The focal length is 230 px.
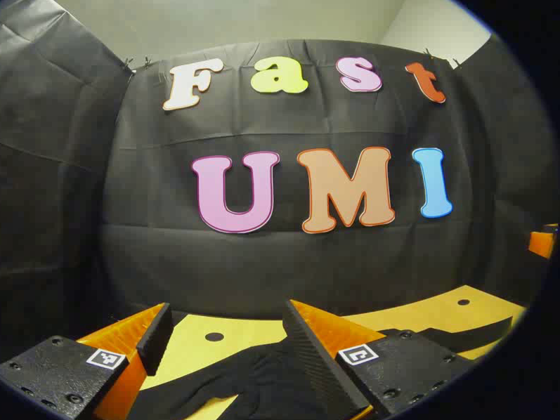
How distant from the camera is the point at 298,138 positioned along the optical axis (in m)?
0.733

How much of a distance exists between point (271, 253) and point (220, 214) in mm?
217

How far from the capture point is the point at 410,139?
0.735m

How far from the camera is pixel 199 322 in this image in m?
0.586

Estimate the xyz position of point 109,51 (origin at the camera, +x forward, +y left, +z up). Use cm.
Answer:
(59.1, 79.7, 93.6)

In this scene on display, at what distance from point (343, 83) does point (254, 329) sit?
1.062 meters

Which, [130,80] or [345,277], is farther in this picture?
[130,80]

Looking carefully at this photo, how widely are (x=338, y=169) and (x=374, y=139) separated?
0.211 metres

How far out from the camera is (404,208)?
2.317 ft

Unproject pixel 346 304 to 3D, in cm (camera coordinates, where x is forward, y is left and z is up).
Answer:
(66.1, -23.7, -35.1)

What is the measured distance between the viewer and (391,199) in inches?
27.89

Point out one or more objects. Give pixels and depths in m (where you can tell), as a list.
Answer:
- black cloth booth wall [233,272]: 0.675 m
- black garment [268,384]
- yellow wooden table [430,314]

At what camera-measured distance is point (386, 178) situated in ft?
2.352

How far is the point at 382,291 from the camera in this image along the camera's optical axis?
0.667 m

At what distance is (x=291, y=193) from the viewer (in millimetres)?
706

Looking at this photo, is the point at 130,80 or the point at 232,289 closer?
the point at 232,289

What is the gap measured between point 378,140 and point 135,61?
1.445 m
